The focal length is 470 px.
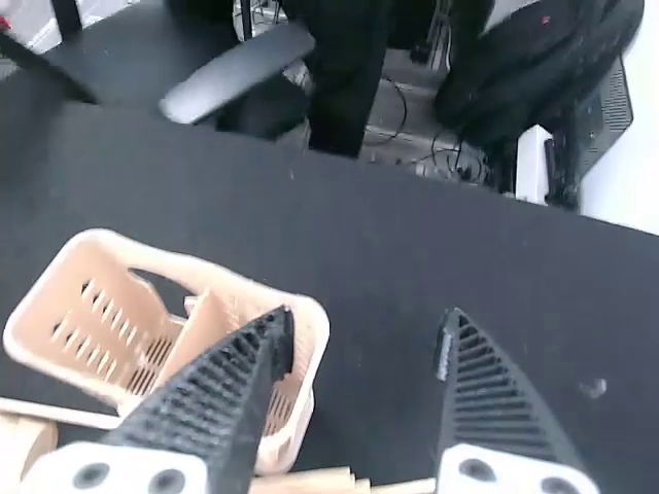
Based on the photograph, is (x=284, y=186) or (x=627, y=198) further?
(x=627, y=198)

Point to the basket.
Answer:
(114, 310)

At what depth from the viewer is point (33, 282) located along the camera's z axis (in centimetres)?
40.8

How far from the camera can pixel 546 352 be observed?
384 millimetres

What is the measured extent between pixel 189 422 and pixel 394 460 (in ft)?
0.972

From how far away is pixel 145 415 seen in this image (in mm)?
88

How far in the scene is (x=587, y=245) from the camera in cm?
43.2

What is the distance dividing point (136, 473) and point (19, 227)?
443 mm

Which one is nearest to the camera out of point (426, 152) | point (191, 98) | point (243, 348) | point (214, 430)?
point (214, 430)

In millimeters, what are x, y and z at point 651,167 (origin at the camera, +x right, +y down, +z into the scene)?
(444, -100, 635)

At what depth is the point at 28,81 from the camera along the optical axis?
0.526m

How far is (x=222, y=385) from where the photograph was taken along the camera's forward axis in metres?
0.098

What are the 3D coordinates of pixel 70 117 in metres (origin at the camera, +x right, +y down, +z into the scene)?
(-0.269, -0.131, 0.499)

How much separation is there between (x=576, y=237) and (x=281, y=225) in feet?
0.898

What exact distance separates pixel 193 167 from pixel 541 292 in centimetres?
34.7

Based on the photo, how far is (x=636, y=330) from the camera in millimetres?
392

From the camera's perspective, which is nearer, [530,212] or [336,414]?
[336,414]

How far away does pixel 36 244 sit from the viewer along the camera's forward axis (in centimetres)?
42.6
